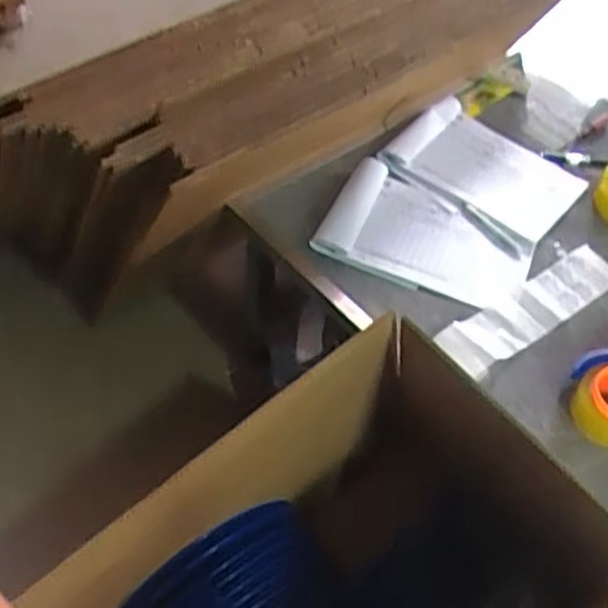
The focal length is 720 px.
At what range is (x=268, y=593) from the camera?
35.26 inches

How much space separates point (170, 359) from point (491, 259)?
2.209 ft

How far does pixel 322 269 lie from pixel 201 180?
232mm

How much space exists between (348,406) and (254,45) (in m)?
0.64

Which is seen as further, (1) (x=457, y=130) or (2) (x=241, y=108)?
(1) (x=457, y=130)

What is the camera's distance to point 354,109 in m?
1.16

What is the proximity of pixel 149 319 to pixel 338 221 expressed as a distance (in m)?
0.44

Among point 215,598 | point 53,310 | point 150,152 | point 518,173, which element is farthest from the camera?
point 53,310

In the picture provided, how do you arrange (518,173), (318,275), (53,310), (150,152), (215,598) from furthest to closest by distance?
(53,310) > (518,173) > (318,275) > (150,152) > (215,598)

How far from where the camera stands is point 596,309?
112.0cm

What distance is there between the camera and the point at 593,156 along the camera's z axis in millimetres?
1329

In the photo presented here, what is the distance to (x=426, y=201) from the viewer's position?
3.996ft

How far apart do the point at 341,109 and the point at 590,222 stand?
0.49 metres

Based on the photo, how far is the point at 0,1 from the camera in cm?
153.4

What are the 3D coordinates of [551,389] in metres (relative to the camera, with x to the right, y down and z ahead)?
(0.372, 0.129, 1.079)

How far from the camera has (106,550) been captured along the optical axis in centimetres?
78.1

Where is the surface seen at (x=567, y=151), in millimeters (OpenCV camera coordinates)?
(494, -286, 1353)

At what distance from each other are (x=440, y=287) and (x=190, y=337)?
55.0cm

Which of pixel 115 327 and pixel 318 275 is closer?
pixel 318 275

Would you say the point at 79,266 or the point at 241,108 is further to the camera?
the point at 79,266

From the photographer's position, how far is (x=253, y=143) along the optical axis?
0.98 metres

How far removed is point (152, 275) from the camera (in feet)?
4.34

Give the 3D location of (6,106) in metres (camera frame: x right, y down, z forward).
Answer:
(-0.460, -0.305, 1.120)
